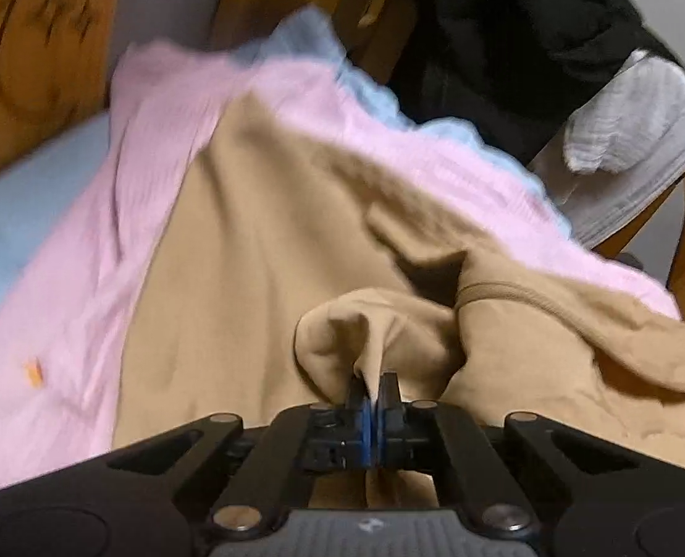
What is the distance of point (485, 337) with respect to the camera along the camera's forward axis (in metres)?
0.157

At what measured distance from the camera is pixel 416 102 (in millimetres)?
674

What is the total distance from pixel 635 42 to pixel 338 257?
0.689m

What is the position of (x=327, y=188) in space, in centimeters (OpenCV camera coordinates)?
(-0.6, -3.7, 18.5)

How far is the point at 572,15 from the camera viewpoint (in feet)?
1.607

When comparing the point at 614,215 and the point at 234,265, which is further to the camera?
the point at 614,215

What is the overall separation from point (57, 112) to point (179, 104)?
0.243ft

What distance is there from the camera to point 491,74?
1.943ft

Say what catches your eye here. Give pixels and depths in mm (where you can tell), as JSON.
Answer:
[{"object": "large tan garment", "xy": [257, 278]}, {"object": "white cloth", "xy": [634, 136], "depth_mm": 659}, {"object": "black jacket", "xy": [516, 31], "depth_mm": 524}, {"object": "pink blanket", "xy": [78, 278], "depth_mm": 170}]

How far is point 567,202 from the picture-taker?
808 mm

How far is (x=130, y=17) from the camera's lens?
0.232 metres

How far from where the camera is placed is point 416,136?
0.343 meters

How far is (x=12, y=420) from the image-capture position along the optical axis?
0.126 meters

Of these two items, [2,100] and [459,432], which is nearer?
[459,432]

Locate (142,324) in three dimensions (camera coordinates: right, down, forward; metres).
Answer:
(-0.066, 0.015, 0.142)

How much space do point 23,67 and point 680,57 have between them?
214.1cm

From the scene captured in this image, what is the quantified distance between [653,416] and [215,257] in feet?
0.756

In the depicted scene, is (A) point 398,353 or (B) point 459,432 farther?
(A) point 398,353
